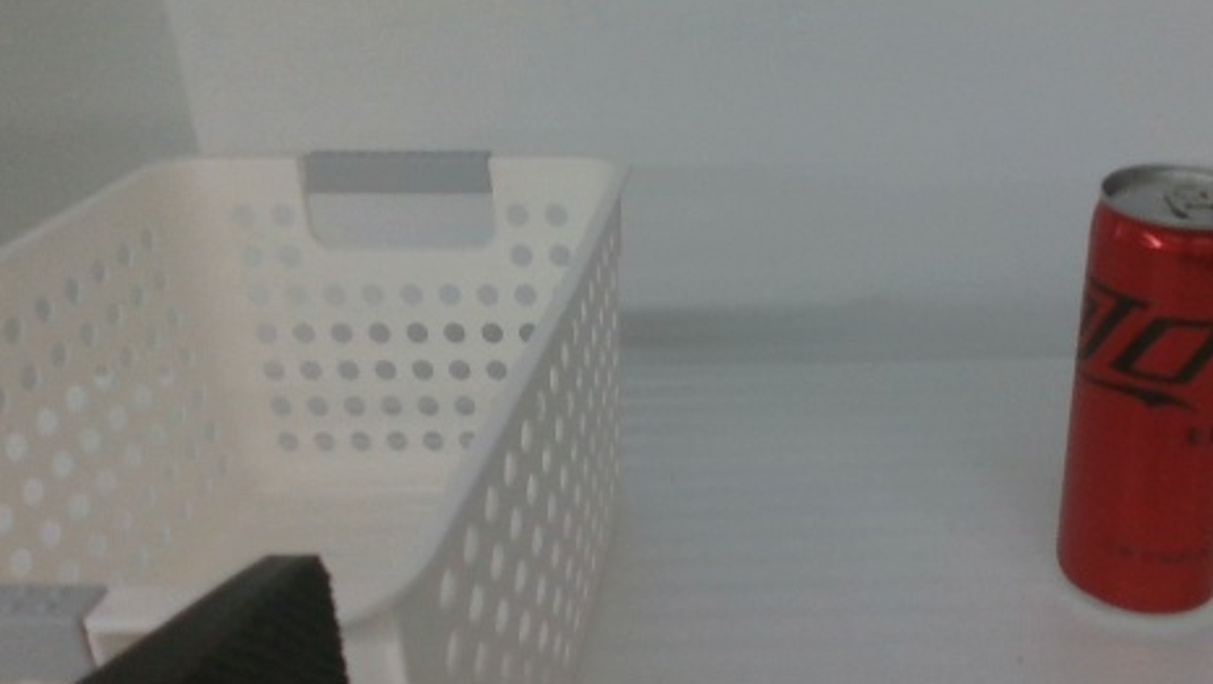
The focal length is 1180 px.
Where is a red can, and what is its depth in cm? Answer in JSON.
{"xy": [1172, 395], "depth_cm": 36.1}
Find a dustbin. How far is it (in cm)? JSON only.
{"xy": [311, 382], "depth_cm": 46.4}
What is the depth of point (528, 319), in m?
0.442
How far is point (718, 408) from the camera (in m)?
0.575
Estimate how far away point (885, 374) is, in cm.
59.8
